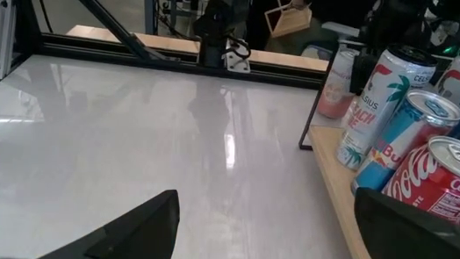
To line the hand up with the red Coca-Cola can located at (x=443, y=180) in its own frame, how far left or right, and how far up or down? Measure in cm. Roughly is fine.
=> Move 15 centimetres right and 4 centimetres down.
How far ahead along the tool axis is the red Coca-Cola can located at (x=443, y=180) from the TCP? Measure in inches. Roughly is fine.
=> Roughly 4 inches.
